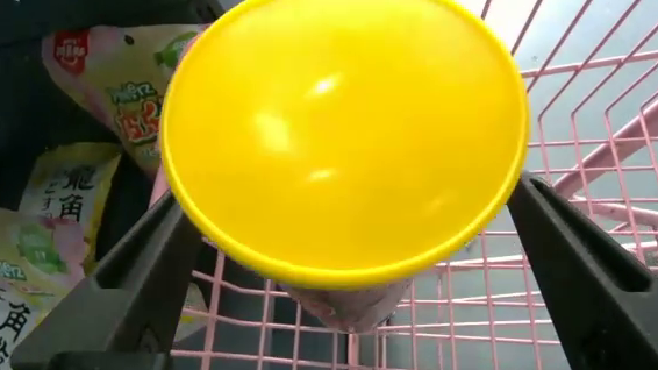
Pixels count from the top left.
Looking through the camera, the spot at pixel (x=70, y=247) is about 22.1 cm away.
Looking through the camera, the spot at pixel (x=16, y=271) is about 25.8 cm away.
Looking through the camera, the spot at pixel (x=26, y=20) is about 30.0 cm away.
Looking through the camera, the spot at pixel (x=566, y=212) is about 9.9 cm away.
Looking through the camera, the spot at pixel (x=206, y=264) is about 41.6 cm away.
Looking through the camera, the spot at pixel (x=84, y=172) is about 46.4 cm away.
